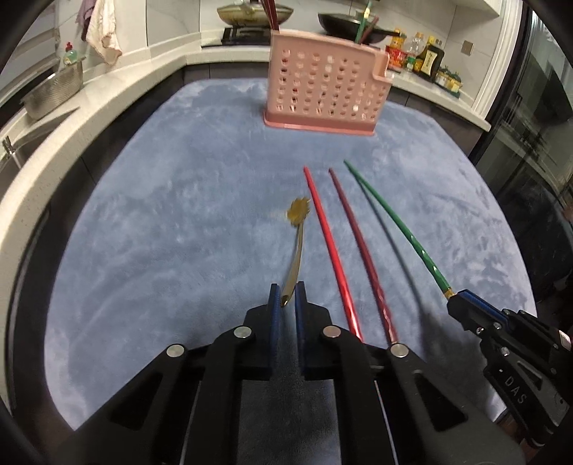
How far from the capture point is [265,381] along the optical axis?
129 mm

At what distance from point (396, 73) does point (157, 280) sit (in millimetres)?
954

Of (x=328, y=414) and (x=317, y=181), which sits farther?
(x=317, y=181)

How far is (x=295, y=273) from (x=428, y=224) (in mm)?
179

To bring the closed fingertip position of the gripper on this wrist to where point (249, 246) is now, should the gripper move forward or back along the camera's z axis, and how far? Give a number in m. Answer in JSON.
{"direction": "forward", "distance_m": 0.058}

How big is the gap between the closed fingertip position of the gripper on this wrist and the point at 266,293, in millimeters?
42

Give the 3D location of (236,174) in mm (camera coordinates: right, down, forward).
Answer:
(-57, -65, 237)

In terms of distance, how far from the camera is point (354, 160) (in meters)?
0.279

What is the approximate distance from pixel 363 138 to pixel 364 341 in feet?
0.972

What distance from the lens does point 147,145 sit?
0.846 feet

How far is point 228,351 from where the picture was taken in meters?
0.068

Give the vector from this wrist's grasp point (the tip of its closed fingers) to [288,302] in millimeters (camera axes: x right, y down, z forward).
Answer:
(2, 20, 35)

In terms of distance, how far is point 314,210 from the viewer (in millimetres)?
219

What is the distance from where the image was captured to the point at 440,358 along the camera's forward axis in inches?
5.57

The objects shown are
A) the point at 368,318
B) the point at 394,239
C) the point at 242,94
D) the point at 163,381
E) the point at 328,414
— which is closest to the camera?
the point at 163,381

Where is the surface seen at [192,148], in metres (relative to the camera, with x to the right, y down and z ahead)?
(-0.125, -0.110, 0.258)

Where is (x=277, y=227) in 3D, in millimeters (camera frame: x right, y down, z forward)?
(-9, -4, 203)

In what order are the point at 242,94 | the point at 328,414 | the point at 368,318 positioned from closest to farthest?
the point at 328,414 < the point at 368,318 < the point at 242,94

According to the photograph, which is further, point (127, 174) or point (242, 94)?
point (242, 94)

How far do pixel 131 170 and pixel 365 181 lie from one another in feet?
0.982

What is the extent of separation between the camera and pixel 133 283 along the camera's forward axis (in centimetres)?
15.3

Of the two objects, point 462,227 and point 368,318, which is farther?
point 462,227

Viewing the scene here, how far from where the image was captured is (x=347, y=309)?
0.537 ft

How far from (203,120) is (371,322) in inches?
13.98

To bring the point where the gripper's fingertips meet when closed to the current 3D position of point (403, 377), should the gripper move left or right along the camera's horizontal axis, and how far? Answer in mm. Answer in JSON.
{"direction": "right", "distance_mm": 38}

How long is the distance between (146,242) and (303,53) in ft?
0.929

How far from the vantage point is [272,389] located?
0.126 metres
